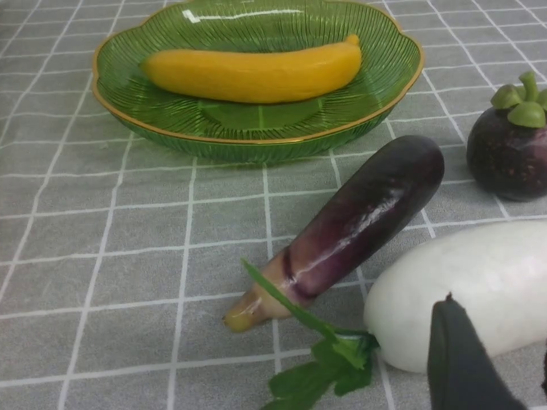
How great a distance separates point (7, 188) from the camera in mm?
359

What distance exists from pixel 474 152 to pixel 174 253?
0.19 metres

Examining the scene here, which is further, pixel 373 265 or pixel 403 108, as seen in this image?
pixel 403 108

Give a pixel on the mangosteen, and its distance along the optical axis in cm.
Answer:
[521,148], 28.9 cm

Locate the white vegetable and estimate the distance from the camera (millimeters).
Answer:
(499,285), 207 millimeters

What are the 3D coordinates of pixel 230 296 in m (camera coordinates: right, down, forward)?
(-0.023, 0.049, 0.277)

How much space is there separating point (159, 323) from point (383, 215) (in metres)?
0.13

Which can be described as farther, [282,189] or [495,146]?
[282,189]

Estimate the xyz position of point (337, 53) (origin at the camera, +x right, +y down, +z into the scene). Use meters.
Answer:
(0.051, -0.120, 0.410)

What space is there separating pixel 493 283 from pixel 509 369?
0.183 ft

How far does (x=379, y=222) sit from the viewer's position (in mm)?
272

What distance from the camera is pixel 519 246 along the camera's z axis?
0.22m

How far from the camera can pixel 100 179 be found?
0.36 meters

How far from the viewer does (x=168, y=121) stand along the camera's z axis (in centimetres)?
40.5

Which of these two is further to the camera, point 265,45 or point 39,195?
point 265,45

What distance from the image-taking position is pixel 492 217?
30.9 cm

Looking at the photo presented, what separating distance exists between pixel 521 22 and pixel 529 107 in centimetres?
28.0

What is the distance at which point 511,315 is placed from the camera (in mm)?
205

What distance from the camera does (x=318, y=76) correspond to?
15.77 inches
